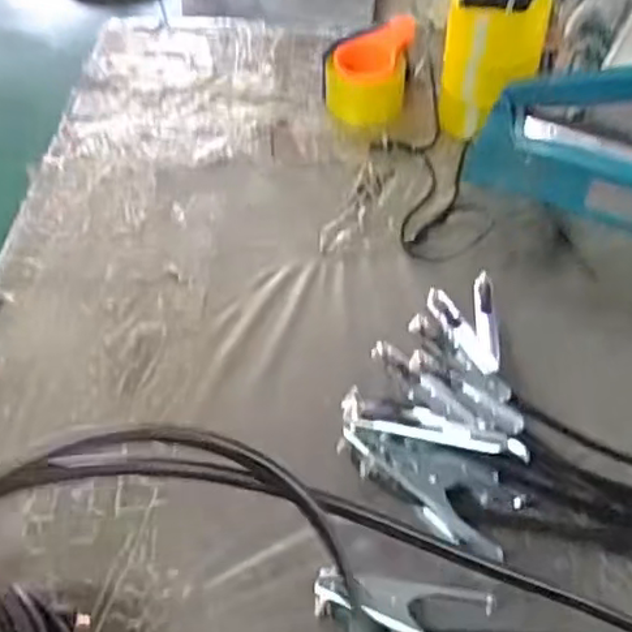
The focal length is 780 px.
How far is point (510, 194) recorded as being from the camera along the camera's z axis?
896 millimetres

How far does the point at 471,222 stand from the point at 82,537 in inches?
20.31

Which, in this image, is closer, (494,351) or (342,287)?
(494,351)

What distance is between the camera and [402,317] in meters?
0.779

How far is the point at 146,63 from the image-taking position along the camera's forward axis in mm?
1101

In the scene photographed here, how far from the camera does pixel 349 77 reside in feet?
3.270

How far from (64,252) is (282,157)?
0.284 m

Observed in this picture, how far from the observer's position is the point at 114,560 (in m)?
0.629

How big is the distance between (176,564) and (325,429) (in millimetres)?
172

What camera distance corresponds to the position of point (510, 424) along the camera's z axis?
0.626 m

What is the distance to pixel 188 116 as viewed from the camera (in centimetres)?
102.8

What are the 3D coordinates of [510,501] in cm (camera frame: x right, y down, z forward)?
(16.4, 15.6, 64.2)

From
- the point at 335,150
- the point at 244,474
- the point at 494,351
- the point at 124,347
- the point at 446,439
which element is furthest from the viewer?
the point at 335,150

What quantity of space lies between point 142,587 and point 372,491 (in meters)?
0.203

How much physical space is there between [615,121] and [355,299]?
38.0 centimetres

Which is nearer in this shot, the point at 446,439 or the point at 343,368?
the point at 446,439

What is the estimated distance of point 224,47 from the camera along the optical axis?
1.130m

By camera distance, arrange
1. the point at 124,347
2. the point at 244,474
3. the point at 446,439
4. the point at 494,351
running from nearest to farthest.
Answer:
the point at 244,474, the point at 446,439, the point at 494,351, the point at 124,347

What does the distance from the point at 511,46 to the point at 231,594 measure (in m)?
0.661

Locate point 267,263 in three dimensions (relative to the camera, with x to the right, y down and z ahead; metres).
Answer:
(-0.052, -0.056, 0.852)

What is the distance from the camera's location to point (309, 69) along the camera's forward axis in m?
1.093

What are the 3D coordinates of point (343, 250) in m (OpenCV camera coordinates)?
(0.031, -0.072, 0.862)

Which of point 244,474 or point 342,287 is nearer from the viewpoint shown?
point 244,474
